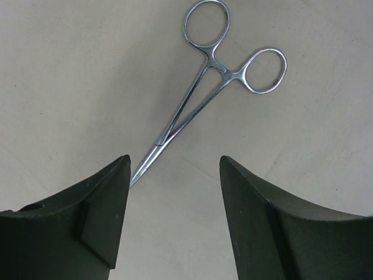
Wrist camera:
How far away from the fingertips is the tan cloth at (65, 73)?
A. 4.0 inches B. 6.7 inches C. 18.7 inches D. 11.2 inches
A.
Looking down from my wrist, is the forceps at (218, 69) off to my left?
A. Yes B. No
B.
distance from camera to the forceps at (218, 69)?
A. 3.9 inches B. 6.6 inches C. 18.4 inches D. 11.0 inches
B.
